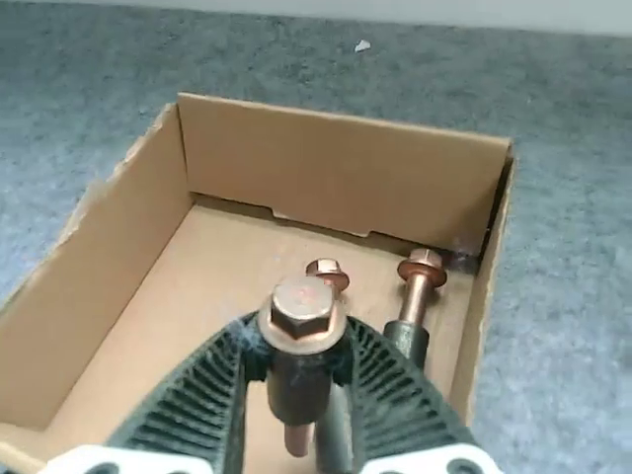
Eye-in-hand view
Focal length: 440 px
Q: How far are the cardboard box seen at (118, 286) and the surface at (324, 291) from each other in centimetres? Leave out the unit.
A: 13.3
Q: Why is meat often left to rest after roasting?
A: Resting helps the meat keep more of its juices when it is cut.
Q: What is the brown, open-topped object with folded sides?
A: A cardboard box
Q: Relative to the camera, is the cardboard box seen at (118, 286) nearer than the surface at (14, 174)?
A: yep
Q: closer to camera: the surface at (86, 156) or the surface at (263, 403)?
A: surface at (263, 403)
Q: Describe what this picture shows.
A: A gripper holds a copper-coloured bolt with a dark sleeve above an open cardboard box that has two more similar bolts in it.
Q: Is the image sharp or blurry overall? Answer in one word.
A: Blurry
